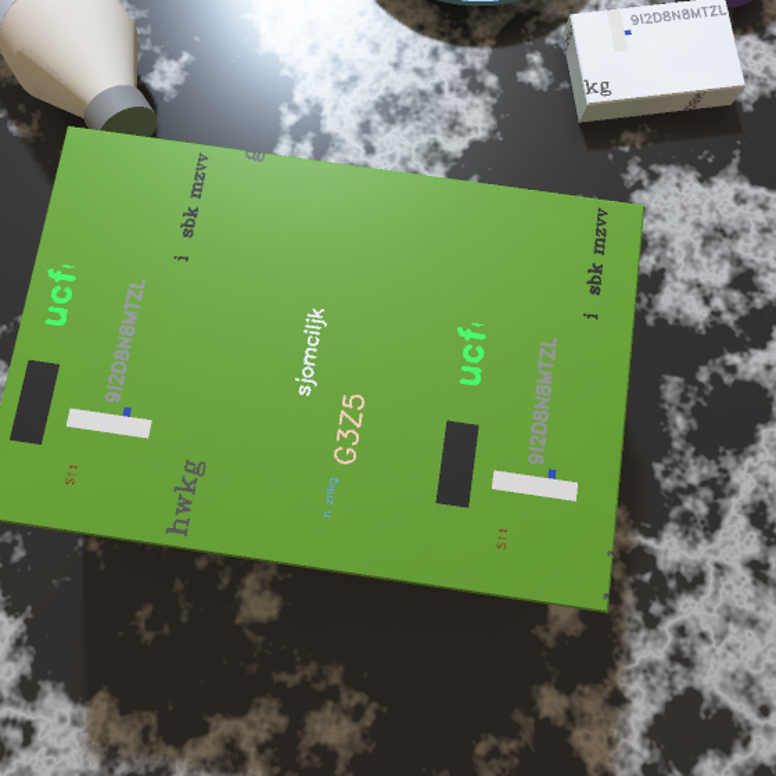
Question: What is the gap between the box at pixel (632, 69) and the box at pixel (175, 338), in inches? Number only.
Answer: 3.4

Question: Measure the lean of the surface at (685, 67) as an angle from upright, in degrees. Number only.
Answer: 90

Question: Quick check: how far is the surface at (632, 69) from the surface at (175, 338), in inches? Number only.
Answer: 10.4

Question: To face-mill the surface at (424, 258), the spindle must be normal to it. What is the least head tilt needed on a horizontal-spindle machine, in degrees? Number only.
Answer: 90

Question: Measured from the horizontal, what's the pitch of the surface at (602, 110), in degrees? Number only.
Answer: 89

